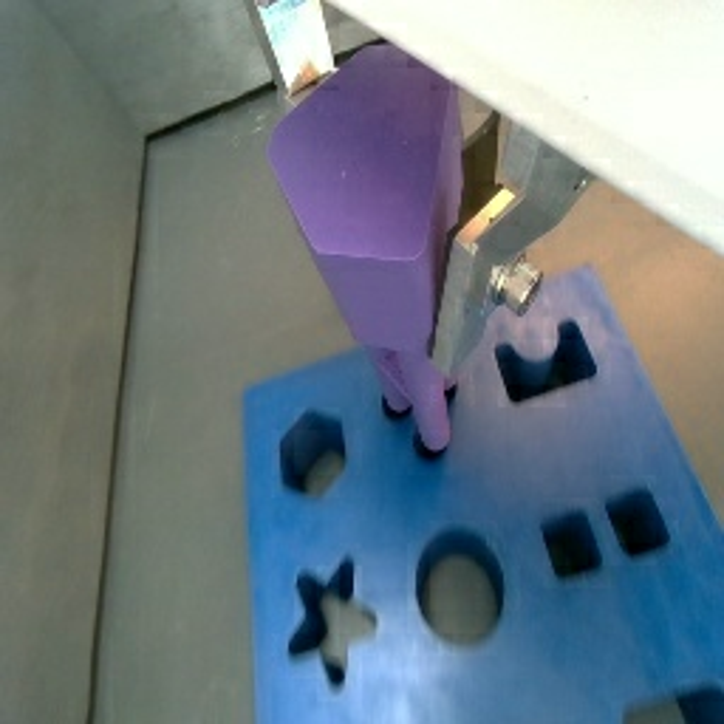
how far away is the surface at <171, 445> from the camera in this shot 34.2cm
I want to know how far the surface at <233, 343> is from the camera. 36.9cm
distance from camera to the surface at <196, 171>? 47.1cm
